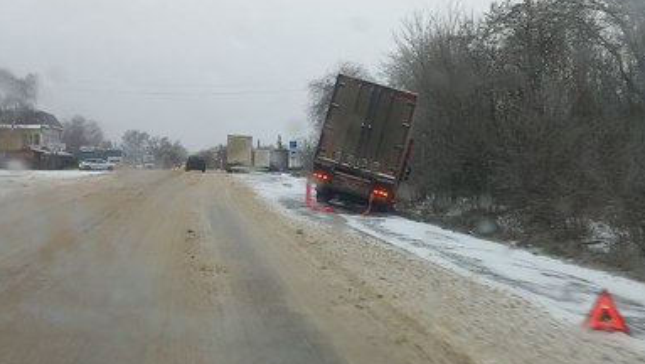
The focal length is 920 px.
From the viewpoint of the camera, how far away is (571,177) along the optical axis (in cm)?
1756

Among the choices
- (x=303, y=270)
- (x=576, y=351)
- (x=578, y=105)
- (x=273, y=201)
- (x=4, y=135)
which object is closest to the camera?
(x=576, y=351)

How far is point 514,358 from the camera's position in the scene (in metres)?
7.43

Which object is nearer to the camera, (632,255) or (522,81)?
(632,255)

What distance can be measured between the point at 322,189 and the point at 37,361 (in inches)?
810

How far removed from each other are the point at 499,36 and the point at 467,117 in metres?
3.27

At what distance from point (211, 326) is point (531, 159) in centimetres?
1190

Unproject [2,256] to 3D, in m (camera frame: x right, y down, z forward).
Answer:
(-4.67, 1.09, 13.80)

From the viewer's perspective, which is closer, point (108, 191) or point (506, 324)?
point (506, 324)

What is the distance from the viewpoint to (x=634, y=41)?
985 inches

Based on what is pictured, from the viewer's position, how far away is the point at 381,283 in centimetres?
1172

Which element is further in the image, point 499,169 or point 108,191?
point 108,191

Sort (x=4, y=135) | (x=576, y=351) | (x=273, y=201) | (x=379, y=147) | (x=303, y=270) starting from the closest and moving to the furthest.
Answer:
1. (x=576, y=351)
2. (x=303, y=270)
3. (x=379, y=147)
4. (x=273, y=201)
5. (x=4, y=135)

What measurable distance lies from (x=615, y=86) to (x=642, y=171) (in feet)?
26.5

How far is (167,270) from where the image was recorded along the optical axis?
492 inches

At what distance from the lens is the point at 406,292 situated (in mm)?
11041

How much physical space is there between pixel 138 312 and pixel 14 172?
44.9 metres

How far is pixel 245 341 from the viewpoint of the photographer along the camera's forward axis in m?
7.93

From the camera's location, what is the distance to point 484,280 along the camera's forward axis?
41.2 ft

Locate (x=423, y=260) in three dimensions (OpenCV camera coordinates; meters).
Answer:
(1.64, 1.26, 14.86)

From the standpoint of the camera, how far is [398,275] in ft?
41.6

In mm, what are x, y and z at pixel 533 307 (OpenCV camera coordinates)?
(2357, 1404, 10231)

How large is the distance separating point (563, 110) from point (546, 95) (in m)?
1.03
